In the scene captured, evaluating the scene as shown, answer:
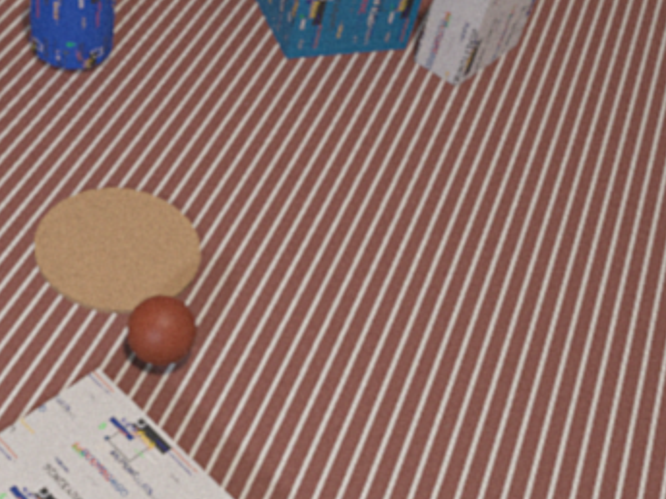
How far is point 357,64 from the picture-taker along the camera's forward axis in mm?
802

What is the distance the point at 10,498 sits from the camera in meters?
0.469

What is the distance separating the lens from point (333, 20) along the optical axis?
779 millimetres

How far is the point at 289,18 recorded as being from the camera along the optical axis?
0.773 m

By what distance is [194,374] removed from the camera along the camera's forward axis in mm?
569

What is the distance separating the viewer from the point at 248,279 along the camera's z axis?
62.7 cm

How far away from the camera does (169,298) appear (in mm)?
554

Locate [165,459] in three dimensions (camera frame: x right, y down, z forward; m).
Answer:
(-0.084, 0.106, 0.504)

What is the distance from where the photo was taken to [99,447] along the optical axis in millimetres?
500

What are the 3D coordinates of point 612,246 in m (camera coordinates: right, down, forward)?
(0.182, 0.000, 0.717)

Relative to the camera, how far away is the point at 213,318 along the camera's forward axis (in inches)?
23.63
